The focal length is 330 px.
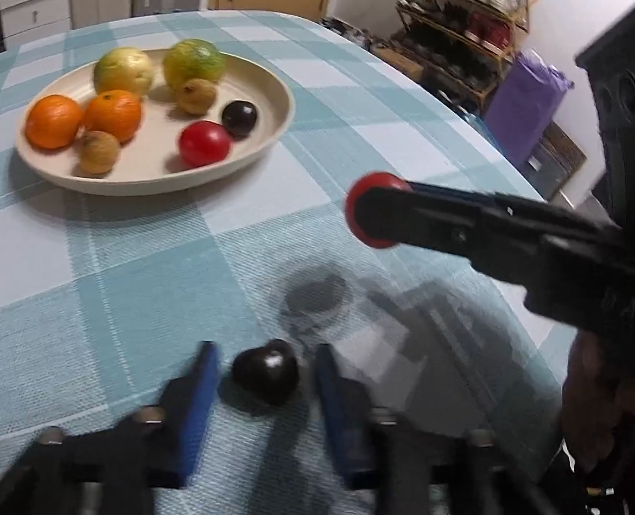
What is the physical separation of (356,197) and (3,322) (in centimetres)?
16.8

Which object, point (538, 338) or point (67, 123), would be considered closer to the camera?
point (67, 123)

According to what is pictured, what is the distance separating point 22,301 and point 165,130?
146 mm

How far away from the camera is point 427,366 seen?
0.15 metres

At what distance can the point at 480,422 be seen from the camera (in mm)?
141

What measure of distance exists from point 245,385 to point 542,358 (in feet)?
0.63

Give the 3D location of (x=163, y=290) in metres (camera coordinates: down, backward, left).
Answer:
(0.015, -0.137, 0.068)

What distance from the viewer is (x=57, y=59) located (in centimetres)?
25.4

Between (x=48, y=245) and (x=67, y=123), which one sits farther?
(x=67, y=123)

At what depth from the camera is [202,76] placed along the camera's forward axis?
0.21 metres

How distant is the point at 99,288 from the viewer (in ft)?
0.42

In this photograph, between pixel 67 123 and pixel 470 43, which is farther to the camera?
pixel 470 43

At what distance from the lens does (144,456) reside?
0.06m

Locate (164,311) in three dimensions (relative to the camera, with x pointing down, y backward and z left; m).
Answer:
(0.024, -0.132, 0.065)

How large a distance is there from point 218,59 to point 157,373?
22.2 cm

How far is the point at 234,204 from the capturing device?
7.08 inches

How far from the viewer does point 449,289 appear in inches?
7.37

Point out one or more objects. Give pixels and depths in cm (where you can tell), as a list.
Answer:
- shoe rack (464, 18): 121.4 cm
- cream oval plate (270, 135)
- red tomato (204, 144): 16.7 cm
- dark plum (240, 117): 19.9 cm
